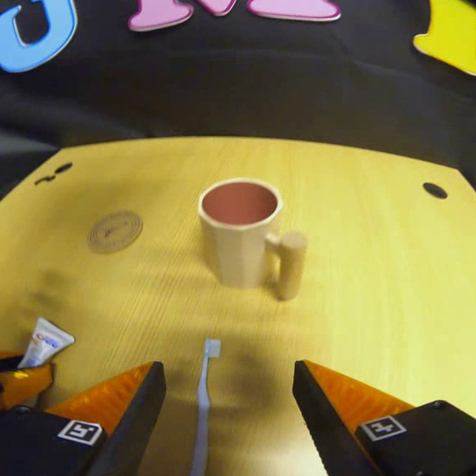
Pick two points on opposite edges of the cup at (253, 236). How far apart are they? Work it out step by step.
Physical size ≈ 9.1 cm
Edges: (202, 229), (306, 245)
Size in the image = √((306 − 202)² + (245 − 229)²) = 105 px
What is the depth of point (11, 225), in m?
0.449
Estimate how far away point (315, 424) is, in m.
0.090
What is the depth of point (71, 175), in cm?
55.0
